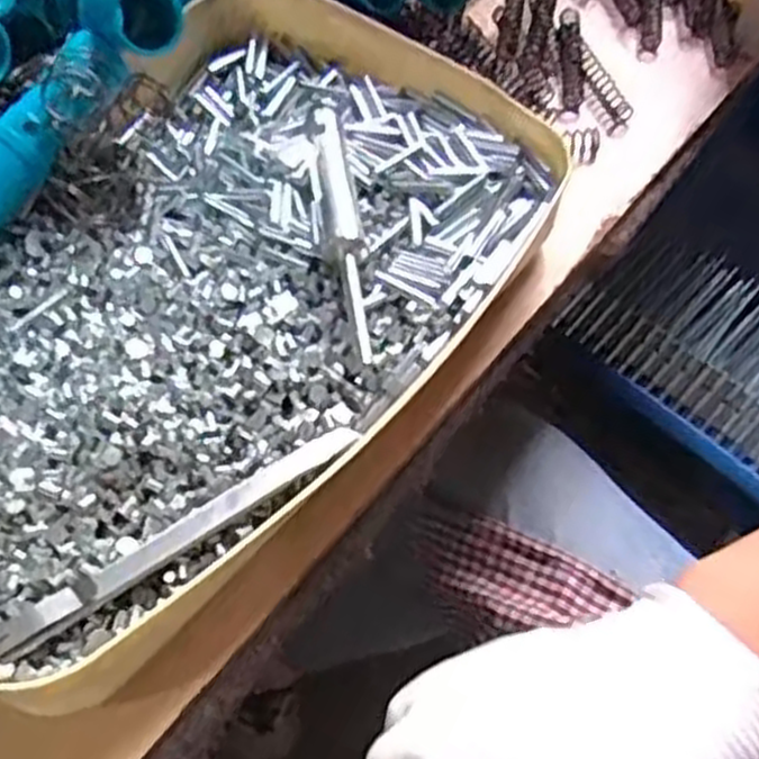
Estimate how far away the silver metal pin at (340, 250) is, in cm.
38.3
